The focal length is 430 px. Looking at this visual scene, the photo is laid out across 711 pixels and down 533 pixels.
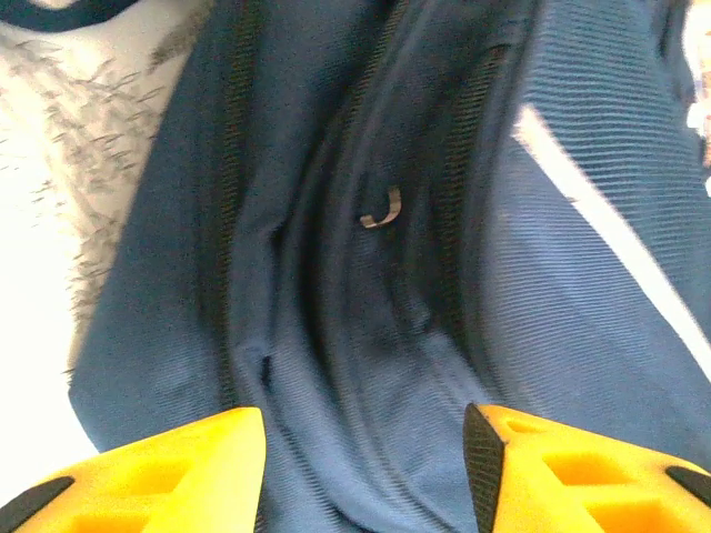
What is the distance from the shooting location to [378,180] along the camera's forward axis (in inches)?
4.45

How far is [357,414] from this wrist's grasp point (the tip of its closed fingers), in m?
0.027

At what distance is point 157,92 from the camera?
0.465ft

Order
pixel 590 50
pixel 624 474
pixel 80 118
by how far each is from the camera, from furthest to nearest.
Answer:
pixel 80 118, pixel 590 50, pixel 624 474

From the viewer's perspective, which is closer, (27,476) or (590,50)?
(590,50)

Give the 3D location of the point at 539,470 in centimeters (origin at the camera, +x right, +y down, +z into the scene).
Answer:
(2.7, 3.0, 6.3)

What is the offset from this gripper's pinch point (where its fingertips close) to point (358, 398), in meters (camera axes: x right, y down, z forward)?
(-0.002, 0.002, 0.026)

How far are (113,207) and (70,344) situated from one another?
1.82 inches

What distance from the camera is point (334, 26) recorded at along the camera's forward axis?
119mm

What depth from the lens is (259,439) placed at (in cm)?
8.9

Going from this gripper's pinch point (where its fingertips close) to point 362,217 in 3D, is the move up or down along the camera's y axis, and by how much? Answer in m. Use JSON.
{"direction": "up", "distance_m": 0.048}

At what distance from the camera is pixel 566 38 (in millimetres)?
101

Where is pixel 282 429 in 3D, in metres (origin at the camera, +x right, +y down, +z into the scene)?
(-0.022, 0.047, 0.124)

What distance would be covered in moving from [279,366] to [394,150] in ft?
0.219

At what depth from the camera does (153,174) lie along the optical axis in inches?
5.29

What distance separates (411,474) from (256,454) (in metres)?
0.055

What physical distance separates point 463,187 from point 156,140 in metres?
0.097

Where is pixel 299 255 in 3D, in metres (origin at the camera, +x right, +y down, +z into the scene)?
(-0.017, -0.003, 0.124)

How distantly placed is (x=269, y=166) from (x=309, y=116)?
18 mm

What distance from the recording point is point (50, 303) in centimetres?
13.1

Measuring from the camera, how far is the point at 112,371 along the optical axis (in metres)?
0.137

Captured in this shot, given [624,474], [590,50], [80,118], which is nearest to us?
[624,474]

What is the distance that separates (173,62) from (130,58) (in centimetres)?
1.4

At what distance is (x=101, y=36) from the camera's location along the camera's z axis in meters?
0.128

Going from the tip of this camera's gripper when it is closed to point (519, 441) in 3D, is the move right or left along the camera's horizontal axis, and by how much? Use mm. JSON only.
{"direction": "right", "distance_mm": 25}

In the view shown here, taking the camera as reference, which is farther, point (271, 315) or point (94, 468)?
point (271, 315)
